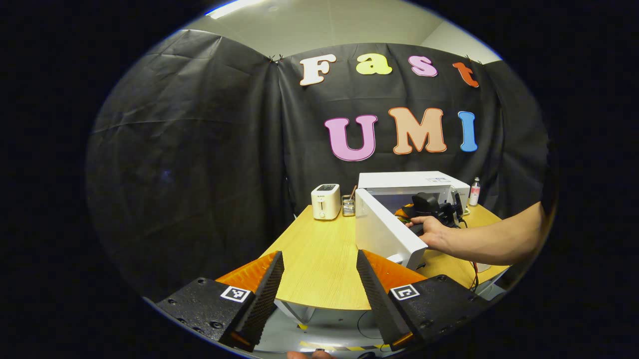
I'm trying to figure out if the wooden table at (320, 269) or the point at (381, 149) is closer to the camera. Which? The wooden table at (320, 269)
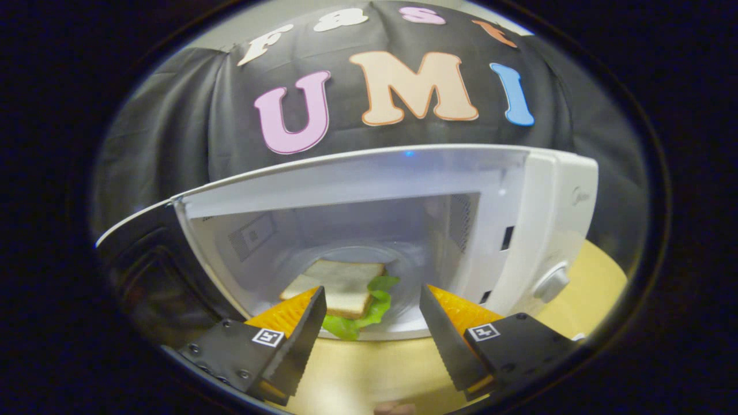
I'm trying to figure out if the point at (418, 315) or the point at (407, 291) is closer to the camera. Which? The point at (418, 315)
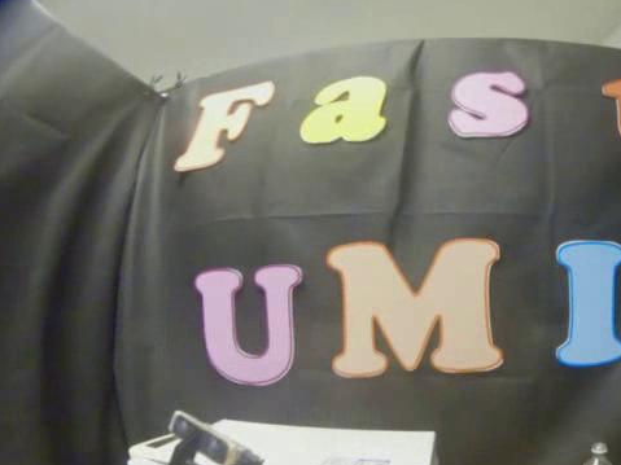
I'm trying to figure out if the point at (436, 332) or the point at (301, 71) is closer to the camera. Which? The point at (436, 332)
